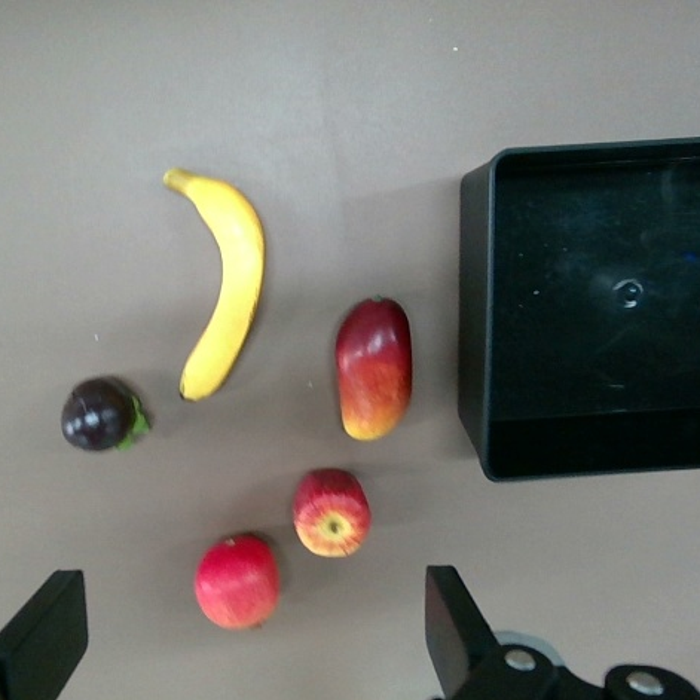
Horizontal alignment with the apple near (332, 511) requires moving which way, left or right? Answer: My answer: right.
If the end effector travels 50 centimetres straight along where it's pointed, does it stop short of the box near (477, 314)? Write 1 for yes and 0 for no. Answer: 0
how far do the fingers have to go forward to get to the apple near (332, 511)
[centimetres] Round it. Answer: Still 31 centimetres.
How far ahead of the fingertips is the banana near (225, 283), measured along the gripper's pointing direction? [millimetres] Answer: About 311 millimetres, forward only.
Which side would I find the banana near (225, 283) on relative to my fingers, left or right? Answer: left
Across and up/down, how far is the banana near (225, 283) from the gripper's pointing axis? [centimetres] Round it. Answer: The gripper should go 5 centimetres to the left and 10 centimetres up.
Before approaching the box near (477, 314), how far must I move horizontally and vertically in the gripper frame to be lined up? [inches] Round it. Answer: The in-plane displacement from the gripper axis to the box near (477, 314) amounts to 6 inches to the right and 3 inches up.
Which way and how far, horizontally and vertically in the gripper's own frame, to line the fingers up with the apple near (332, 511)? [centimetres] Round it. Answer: To center the apple near (332, 511) on the tool axis, the gripper moves 4 centimetres to the right and 9 centimetres down.
